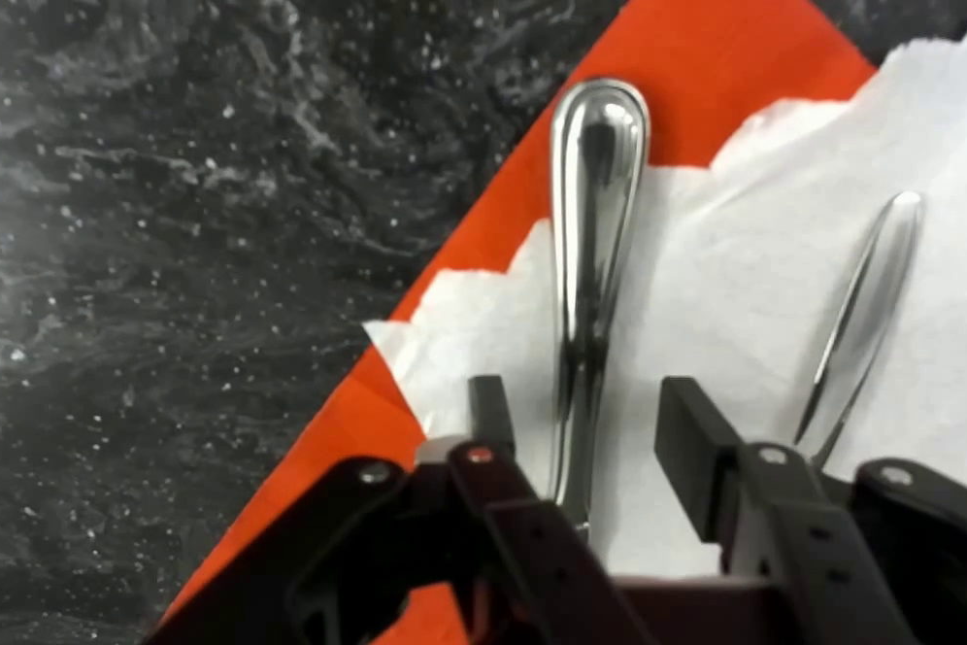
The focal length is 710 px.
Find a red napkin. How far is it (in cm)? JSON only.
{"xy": [717, 56], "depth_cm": 15.3}
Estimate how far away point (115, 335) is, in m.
0.174
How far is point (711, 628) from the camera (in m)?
0.088
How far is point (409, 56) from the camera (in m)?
0.154
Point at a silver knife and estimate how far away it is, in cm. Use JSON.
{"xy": [868, 307], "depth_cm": 16.9}
